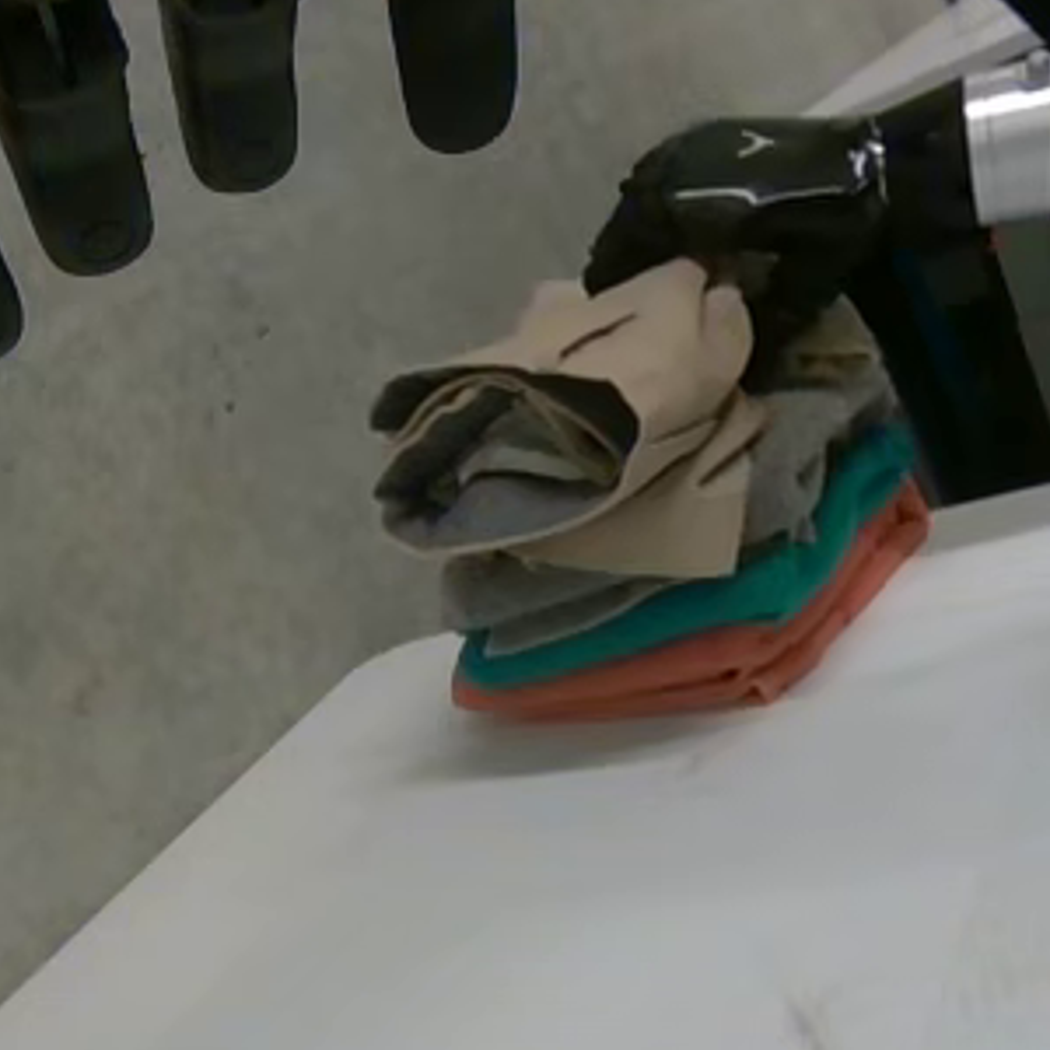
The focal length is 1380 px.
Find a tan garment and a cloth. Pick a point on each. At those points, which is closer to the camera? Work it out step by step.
Tan garment: pixel (621, 376), depth ~ 56.8 cm
Cloth: pixel (747, 659), depth ~ 63.8 cm
Depths: 56.8 < 63.8
Closer: tan garment
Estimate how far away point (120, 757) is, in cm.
85.7
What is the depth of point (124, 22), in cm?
95.2
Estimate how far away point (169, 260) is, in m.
0.95
